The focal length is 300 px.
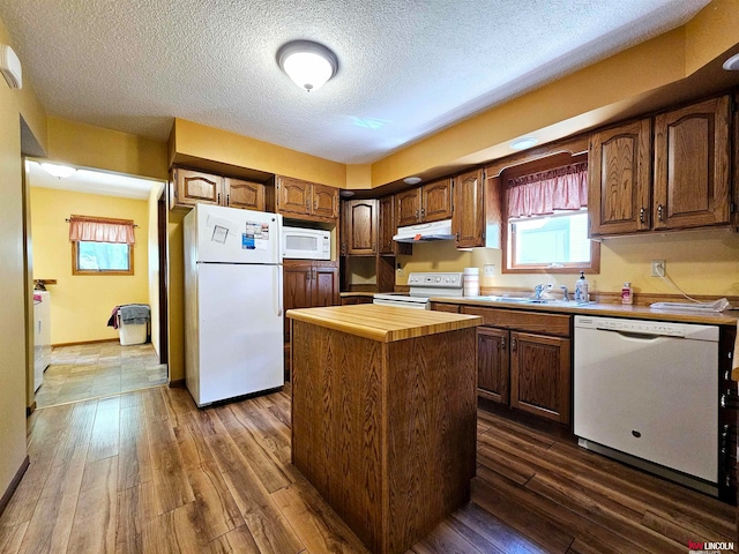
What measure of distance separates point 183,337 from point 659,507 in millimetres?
3826

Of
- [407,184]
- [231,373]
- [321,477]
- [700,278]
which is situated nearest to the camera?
[321,477]

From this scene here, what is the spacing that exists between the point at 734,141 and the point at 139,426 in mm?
4273

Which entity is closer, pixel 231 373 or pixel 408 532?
pixel 408 532

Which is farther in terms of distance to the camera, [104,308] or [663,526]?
[104,308]

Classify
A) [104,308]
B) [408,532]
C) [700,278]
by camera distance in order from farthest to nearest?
1. [104,308]
2. [700,278]
3. [408,532]

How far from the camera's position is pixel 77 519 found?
4.69 ft

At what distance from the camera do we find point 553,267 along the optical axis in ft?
8.75

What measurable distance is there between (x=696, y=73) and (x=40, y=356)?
5.76 m

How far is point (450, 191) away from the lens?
3174 millimetres

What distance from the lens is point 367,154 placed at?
3.48m

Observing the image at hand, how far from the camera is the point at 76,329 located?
199 inches

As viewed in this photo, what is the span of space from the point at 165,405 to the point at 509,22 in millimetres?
3772

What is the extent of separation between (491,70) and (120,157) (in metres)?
3.30

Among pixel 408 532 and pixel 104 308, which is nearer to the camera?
pixel 408 532

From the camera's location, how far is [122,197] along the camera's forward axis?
542 centimetres

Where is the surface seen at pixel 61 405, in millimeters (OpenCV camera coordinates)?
(-2738, 1146, 2693)

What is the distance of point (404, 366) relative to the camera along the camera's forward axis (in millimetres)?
1256

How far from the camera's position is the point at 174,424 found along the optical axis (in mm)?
2375

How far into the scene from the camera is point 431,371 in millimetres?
1357

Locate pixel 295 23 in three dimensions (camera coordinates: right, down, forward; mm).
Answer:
(-402, -1370, 1636)

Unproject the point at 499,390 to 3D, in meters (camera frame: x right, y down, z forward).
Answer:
(1.04, 0.91, 2.43)

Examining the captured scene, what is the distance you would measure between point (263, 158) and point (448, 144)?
185cm
